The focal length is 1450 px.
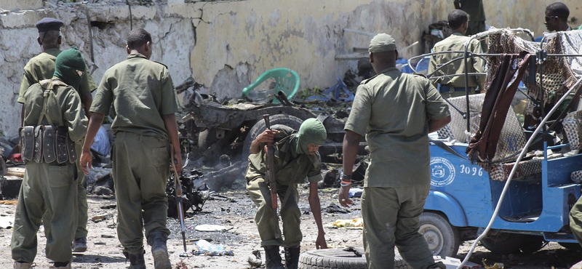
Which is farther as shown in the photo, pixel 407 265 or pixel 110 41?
pixel 110 41

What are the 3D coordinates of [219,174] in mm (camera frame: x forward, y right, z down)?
(20172, -996, 561)

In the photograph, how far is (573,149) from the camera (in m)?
11.5

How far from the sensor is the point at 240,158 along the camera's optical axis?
73.3 ft

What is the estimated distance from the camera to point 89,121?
11320mm

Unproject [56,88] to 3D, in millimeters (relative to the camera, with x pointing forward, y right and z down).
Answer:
(11070, -1790, -353)

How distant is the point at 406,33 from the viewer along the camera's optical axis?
37.8 metres

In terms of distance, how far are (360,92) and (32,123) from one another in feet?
9.37

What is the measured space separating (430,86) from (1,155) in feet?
34.7

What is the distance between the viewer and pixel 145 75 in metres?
10.6

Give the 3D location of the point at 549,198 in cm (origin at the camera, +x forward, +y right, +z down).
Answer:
(1096, 195, 48)

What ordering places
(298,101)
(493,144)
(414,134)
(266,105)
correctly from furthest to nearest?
(298,101) > (266,105) > (493,144) > (414,134)

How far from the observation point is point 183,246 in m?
13.2

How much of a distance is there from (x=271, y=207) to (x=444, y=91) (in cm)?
556

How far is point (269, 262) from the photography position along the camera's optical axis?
444 inches

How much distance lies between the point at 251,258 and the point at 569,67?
10.1ft

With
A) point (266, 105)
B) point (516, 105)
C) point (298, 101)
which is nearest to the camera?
point (516, 105)

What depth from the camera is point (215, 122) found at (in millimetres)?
20844

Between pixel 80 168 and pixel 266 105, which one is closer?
pixel 80 168

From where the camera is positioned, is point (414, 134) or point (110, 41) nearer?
point (414, 134)

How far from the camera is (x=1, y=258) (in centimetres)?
1239

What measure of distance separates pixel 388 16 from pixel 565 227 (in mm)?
26079

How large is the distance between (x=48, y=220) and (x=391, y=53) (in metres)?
3.58
